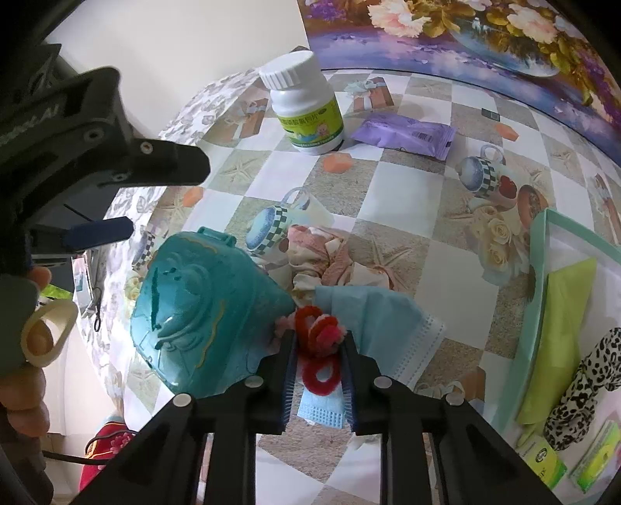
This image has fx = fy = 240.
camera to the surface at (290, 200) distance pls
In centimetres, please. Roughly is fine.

21

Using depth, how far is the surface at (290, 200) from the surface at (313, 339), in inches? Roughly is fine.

6

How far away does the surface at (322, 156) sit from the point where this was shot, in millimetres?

223

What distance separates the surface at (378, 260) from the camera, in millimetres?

172

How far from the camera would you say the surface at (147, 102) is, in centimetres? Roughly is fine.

63

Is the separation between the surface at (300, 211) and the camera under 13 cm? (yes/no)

No

